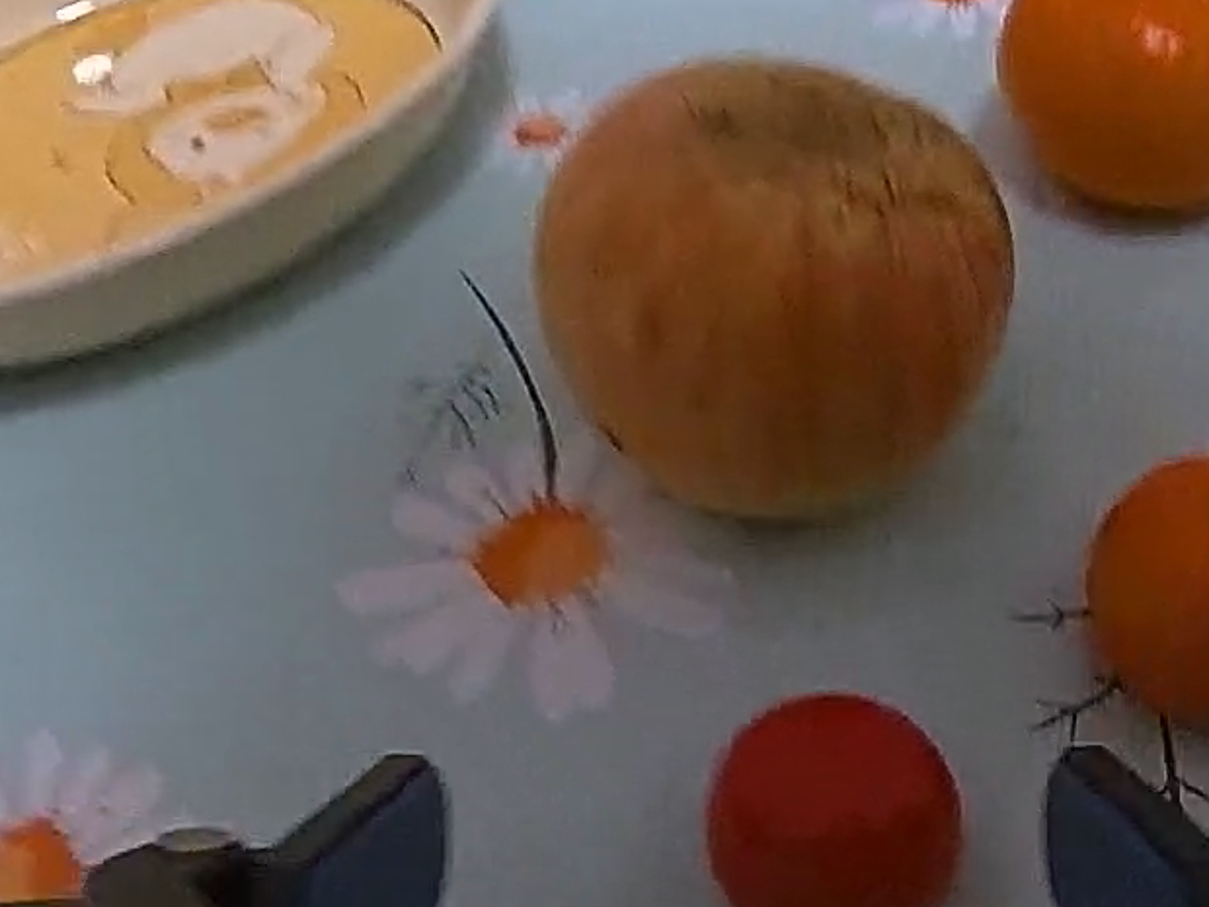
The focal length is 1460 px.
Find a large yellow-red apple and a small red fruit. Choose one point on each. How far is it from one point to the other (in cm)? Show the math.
Large yellow-red apple: at (773, 283), depth ≈ 18.8 cm
Small red fruit: at (831, 820), depth ≈ 16.5 cm
Difference in the image plane ≈ 6.4 cm
Depth difference = 18.8 - 16.5 = 2.3 cm
Straight-line distance = sqrt(difference in the image plane^2 + depth difference^2) = sqrt(6.4^2 + 2.3^2) = 6.8 cm
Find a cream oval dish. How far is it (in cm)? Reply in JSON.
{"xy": [418, 88], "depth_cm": 27.1}
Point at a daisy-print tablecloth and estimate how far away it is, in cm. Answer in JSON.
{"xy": [145, 586], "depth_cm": 23.1}
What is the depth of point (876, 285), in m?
0.191
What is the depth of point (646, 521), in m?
0.234
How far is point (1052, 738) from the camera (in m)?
0.199
